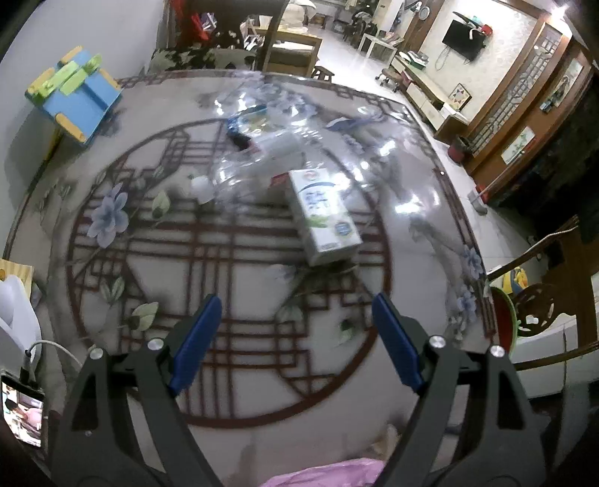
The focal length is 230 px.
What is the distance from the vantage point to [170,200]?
25.4cm

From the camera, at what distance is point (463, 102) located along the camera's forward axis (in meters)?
1.92

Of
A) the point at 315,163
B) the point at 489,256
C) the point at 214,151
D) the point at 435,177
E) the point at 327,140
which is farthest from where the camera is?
the point at 489,256

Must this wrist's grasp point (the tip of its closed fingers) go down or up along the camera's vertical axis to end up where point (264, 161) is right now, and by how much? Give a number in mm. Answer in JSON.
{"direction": "up", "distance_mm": 117}

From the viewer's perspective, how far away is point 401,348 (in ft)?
0.25

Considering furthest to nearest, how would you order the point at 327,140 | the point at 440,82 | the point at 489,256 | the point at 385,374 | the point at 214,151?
the point at 440,82
the point at 489,256
the point at 327,140
the point at 214,151
the point at 385,374

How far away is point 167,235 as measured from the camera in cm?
23.3

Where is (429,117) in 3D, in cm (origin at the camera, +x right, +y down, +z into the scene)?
(158.3, -141.8, 217.7)

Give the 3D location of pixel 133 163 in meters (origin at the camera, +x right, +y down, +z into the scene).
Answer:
(-0.245, -0.106, 0.266)

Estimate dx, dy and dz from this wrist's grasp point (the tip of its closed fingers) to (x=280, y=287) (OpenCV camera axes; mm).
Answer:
(-18, 20, 106)

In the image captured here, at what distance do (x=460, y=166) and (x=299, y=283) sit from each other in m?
2.64

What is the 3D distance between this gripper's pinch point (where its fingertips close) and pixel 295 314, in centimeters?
10.7

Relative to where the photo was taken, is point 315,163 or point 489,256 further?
point 489,256

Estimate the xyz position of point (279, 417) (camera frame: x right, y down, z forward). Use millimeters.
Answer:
(-18, 178, 171)

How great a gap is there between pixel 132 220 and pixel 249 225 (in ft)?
0.50

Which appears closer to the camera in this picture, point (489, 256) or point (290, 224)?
point (290, 224)

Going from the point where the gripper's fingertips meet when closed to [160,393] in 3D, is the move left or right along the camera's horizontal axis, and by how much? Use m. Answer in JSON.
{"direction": "left", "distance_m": 0.041}

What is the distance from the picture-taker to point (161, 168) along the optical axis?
273 mm

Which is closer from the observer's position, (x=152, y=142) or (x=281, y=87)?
(x=152, y=142)

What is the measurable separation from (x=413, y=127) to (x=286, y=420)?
0.64m

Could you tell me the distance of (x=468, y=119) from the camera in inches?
75.51

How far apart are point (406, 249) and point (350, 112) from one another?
321 millimetres

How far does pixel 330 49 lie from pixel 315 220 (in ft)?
13.91

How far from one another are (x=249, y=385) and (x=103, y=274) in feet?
0.66

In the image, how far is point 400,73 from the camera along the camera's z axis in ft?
8.44

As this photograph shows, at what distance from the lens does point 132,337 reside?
0.565 feet

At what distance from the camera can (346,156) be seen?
360 millimetres
